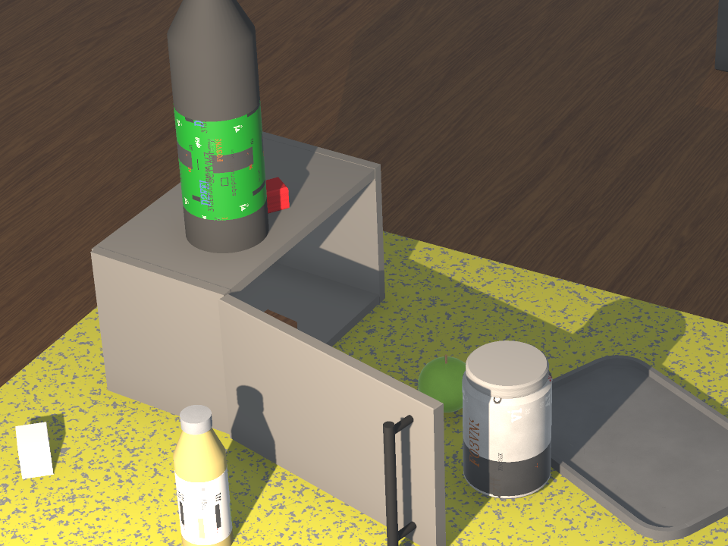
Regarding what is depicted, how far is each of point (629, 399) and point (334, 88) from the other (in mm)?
2439

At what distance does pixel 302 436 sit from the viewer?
2116mm

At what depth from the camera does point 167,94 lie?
15.094ft

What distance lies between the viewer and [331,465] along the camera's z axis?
2.101 metres

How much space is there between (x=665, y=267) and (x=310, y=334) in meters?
1.712

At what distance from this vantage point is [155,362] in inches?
87.77

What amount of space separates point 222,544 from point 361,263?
0.468 m

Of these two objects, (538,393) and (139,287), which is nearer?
(538,393)

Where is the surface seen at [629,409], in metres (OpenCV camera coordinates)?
(0.280, 0.144, 2.228)

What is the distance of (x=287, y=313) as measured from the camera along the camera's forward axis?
2389mm

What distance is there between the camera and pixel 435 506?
201.0cm

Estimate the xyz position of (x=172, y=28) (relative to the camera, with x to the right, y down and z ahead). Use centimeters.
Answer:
(-18.9, -24.2, 208.8)

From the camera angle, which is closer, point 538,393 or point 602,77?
point 538,393

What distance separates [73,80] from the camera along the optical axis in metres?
4.671

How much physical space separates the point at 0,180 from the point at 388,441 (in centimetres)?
249.6

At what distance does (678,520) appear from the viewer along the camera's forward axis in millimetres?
2072

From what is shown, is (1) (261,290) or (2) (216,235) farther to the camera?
(1) (261,290)
